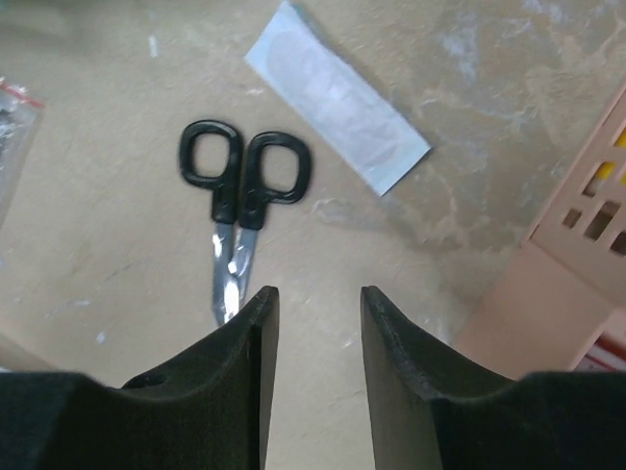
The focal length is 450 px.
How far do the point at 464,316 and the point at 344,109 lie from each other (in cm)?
11.2

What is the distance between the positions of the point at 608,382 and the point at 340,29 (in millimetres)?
193

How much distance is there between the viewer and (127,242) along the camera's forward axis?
0.236 meters

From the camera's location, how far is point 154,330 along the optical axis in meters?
0.246

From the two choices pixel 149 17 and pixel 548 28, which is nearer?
pixel 548 28

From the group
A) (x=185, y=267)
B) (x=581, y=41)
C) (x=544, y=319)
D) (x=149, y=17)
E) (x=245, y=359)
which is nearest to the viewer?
(x=245, y=359)

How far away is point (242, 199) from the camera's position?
0.708ft

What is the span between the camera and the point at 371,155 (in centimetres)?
20.3

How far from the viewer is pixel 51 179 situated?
0.774 ft

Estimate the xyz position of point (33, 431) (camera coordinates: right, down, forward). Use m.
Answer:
(-0.020, 0.014, 0.032)

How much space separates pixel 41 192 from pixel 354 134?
16.6 centimetres

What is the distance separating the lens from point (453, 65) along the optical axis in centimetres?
19.2

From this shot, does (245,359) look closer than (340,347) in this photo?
Yes

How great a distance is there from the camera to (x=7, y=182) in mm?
239

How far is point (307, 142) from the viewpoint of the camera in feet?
0.688

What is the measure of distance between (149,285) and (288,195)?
9.1cm

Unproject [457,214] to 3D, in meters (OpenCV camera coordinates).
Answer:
(0.066, -0.009, 0.205)

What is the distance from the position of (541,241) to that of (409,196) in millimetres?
59

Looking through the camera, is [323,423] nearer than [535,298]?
No

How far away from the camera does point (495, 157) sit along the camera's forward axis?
19.8cm

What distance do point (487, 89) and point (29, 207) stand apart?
0.235 meters

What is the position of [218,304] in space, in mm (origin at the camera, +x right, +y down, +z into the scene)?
(-49, 36, 234)

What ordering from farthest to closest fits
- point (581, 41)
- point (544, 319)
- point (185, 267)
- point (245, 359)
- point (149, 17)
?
point (185, 267), point (149, 17), point (581, 41), point (544, 319), point (245, 359)
